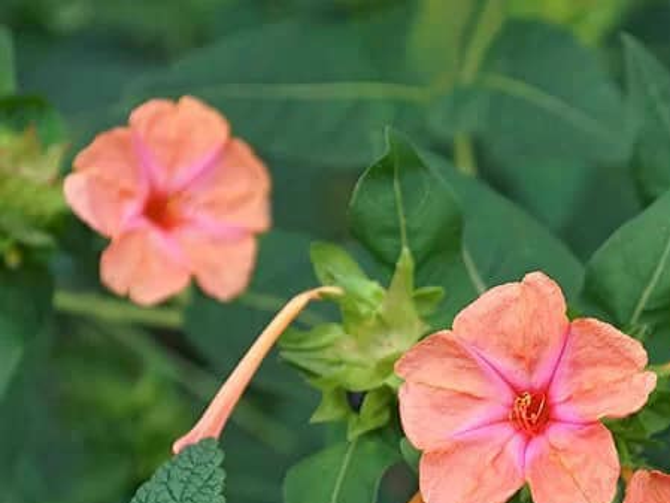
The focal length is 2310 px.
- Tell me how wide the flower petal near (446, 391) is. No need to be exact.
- The flower petal near (446, 391) measures 15 mm across.
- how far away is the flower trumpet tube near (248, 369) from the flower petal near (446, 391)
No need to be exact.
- The flower petal near (446, 391) and the flower trumpet tube near (248, 369) are 33 mm apart.
